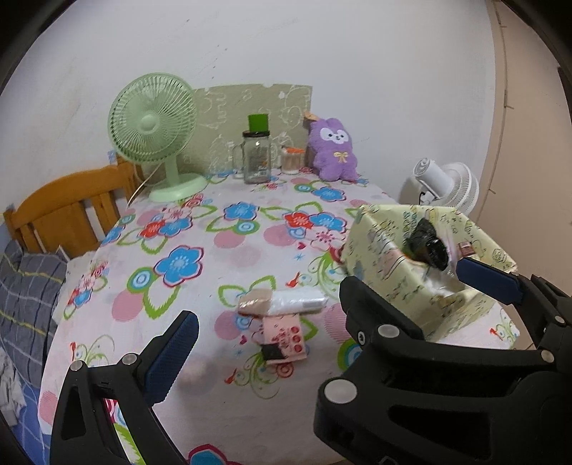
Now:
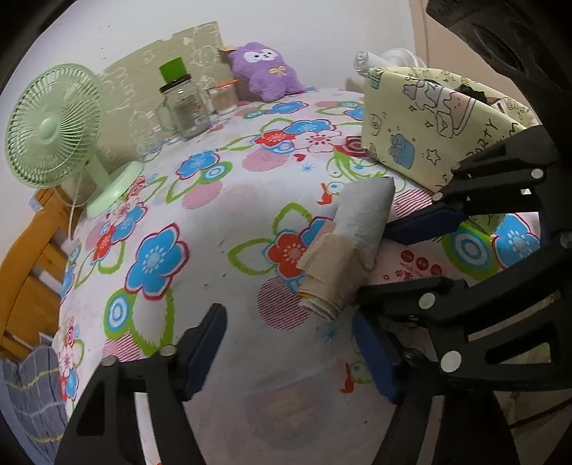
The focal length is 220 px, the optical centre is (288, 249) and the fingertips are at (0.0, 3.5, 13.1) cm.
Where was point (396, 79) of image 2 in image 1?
[368, 223]
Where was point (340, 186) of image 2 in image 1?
[307, 280]
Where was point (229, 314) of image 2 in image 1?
[200, 316]
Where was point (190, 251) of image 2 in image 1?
[202, 271]
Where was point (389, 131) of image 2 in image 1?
[356, 256]
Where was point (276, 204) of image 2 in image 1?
[263, 272]
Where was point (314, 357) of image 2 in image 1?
[223, 358]
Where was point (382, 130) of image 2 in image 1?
[353, 253]
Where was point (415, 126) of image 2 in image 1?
[368, 261]
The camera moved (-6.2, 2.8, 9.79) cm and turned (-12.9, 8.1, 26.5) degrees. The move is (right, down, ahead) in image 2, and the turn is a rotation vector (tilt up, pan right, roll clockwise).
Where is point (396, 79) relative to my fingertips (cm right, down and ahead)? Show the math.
In image 1: (368, 223)
Lens distortion: too large to triangulate
Depth ~ 11.5 cm
Right of the camera ~ 8.3 cm
Down from the camera ~ -13.0 cm
From the fingertips = (right, down, depth) - fingertips = (8.3, -13.0, 11.5) - (0.0, 3.5, 13.1) = (8.3, -16.5, -1.6) cm
Is that point where the fingertips would close? no
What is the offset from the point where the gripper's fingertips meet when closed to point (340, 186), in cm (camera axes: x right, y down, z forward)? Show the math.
In image 1: (307, 280)
Lens distortion: small
Corrected for the turn = (307, 280) rotated by (12.9, -8.1, -26.5) degrees = (277, 227)
Disparity in x = 277 - 340 = -63 px
Pixels from centre = 277 - 288 = -11 px
Depth = (focal length * move right - pixels from centre * move ahead) / disparity = (220 * (-6.2) - (-11) * 9.79) / (-63) = (-1364 - (-107.69)) / (-63) = -1256.31 / (-63) = 19.9 cm
Right of the camera ~ 4.9 cm
Down from the camera ~ -5.9 cm
From the fingertips = (right, down, depth) - fingertips = (4.9, -5.9, 19.9) - (0.0, 3.5, 13.1) = (4.9, -9.4, 6.8) cm
Is that point where the fingertips would close? no
